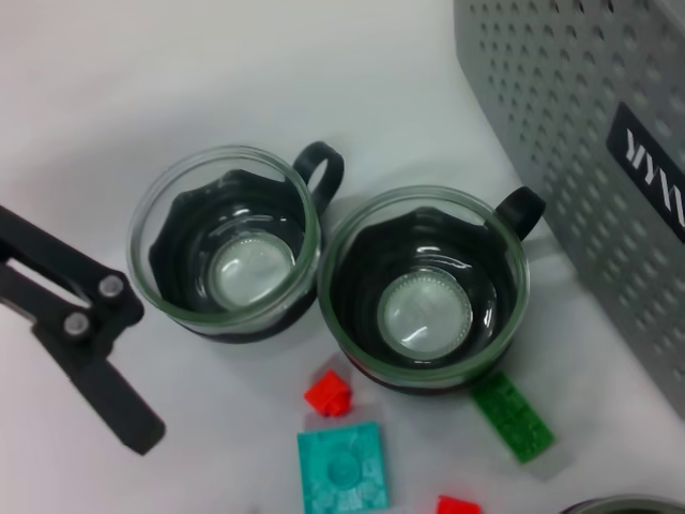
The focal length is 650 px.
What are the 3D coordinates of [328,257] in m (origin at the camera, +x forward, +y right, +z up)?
(0.239, -0.008, 0.001)

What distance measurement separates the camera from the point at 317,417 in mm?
262

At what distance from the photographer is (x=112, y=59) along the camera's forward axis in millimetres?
345

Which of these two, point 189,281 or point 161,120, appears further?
point 161,120

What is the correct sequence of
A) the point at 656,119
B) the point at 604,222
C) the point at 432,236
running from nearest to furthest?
1. the point at 656,119
2. the point at 604,222
3. the point at 432,236

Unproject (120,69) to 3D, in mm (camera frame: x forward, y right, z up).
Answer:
(342, -120, 100)

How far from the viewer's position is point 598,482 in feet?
0.788

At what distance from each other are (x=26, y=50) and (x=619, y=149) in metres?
0.315

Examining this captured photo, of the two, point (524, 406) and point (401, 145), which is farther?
point (401, 145)

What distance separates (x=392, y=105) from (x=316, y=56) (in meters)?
0.050

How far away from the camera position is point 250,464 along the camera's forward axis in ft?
0.850

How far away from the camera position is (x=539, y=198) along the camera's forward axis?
0.823 feet

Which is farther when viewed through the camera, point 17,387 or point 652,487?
point 17,387

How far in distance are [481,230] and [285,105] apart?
0.128 metres

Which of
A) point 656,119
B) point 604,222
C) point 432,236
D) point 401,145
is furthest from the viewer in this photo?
point 401,145

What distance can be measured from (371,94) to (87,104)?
14.7 cm

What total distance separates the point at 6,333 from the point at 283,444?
0.454 feet

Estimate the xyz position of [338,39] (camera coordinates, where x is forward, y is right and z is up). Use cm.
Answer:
(32.9, -0.5, 11.2)

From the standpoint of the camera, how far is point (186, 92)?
330mm

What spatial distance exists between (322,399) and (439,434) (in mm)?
47

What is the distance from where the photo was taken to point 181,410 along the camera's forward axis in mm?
271

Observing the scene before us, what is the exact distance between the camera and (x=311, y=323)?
0.908 feet

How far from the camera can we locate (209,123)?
12.67 inches
